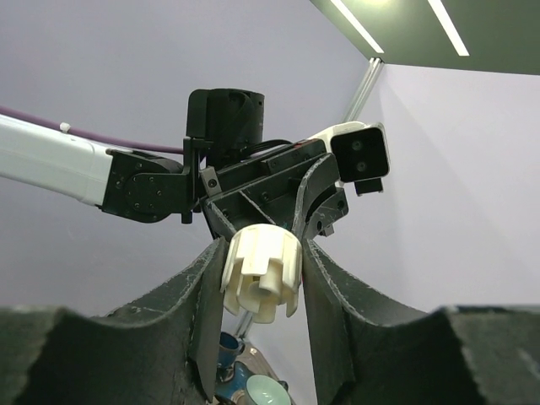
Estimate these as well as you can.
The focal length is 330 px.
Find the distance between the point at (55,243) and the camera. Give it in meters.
0.69 meters.
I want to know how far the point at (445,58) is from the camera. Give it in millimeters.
2375 millimeters.
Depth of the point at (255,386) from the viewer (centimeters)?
75 centimeters.
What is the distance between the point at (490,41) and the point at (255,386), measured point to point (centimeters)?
249 centimeters.
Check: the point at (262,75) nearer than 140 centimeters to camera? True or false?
True.
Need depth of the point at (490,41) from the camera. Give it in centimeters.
212 centimeters.
